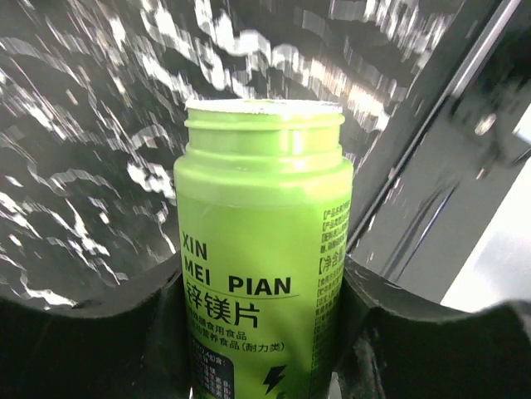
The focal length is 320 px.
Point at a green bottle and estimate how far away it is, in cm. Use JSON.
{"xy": [261, 216], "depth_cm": 7.5}
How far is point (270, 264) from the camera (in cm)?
7.9
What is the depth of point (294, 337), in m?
0.088
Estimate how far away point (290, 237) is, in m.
0.077
